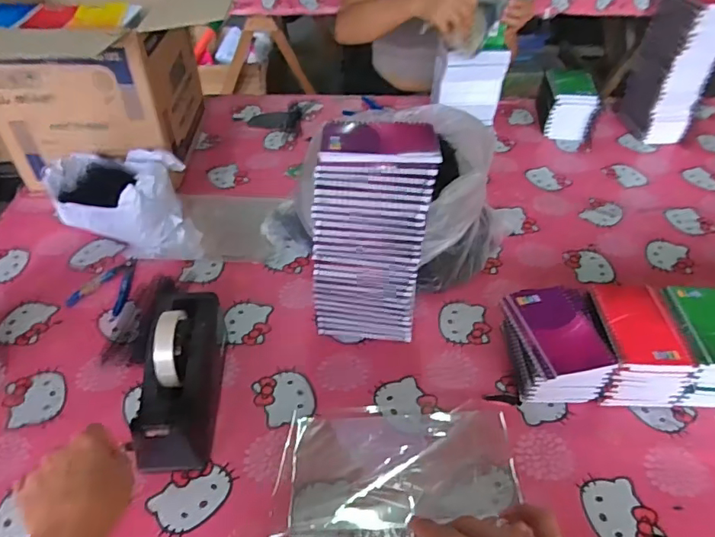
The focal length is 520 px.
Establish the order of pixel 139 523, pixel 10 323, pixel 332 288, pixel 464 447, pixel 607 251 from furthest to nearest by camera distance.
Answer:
pixel 607 251
pixel 10 323
pixel 332 288
pixel 464 447
pixel 139 523

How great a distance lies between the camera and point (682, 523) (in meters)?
0.56

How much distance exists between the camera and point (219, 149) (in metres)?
1.14

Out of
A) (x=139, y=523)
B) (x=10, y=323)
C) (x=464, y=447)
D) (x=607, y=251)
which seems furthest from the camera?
(x=607, y=251)

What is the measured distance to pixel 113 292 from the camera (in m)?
0.80

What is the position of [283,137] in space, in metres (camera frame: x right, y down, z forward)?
(-0.167, -0.293, 1.162)

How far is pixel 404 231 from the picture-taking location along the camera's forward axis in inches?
24.01

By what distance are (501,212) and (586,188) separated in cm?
23.3

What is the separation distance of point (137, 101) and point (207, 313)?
45.0cm

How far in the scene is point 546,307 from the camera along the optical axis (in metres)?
0.67

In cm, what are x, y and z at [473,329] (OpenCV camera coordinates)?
(17.0, 9.0, 75.7)

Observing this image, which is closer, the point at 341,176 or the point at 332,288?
the point at 341,176

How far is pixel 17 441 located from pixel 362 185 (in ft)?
1.69

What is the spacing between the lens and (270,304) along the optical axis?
790 millimetres

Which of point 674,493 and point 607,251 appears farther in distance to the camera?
point 607,251

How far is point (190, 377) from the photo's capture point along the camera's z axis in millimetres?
607

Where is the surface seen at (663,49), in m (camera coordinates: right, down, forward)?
(0.624, -0.446, 1.057)

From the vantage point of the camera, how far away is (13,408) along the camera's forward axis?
65.7 cm

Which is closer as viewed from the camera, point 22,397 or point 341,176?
point 341,176

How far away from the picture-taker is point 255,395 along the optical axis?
0.67 meters

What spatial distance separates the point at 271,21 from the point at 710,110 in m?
1.64

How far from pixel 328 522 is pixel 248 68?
227.7cm

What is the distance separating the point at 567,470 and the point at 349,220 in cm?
38.7
